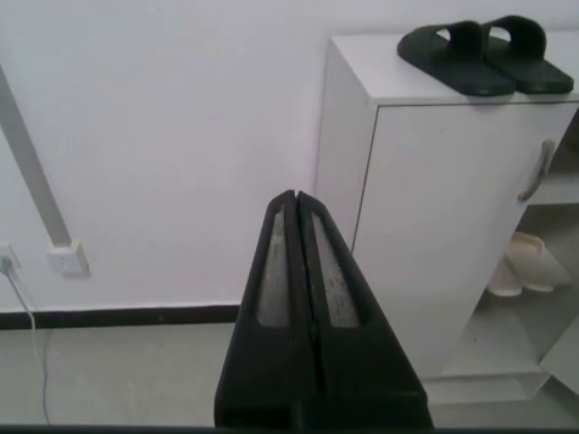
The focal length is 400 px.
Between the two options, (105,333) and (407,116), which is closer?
(407,116)

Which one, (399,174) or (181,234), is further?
(181,234)

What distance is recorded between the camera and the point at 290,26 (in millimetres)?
610

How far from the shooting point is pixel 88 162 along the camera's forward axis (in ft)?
2.272

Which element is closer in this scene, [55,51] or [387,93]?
[387,93]

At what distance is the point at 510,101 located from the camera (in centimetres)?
43.9

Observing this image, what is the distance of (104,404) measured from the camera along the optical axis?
826 millimetres

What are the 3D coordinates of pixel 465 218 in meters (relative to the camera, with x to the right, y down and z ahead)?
(0.230, 0.003, 0.537)

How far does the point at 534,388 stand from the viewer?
911 millimetres

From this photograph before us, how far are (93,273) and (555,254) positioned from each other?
94.6cm

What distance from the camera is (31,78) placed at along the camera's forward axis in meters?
0.597

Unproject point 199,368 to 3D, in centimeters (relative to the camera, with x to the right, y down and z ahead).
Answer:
(-21.0, 35.1, 89.9)

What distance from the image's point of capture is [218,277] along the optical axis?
90.0 cm

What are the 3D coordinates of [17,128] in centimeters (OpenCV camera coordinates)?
(-45.7, -14.9, 63.1)

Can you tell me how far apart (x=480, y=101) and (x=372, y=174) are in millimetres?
134

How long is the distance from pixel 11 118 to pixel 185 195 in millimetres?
315

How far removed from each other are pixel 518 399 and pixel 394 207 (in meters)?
0.732

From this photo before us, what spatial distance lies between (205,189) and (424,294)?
430 mm

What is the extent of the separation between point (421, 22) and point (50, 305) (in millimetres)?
960

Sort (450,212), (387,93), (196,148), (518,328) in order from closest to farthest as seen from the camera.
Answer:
1. (387,93)
2. (450,212)
3. (196,148)
4. (518,328)

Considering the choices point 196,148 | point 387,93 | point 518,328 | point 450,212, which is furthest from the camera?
point 518,328

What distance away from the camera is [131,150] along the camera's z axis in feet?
2.260

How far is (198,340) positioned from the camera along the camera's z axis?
0.944 meters
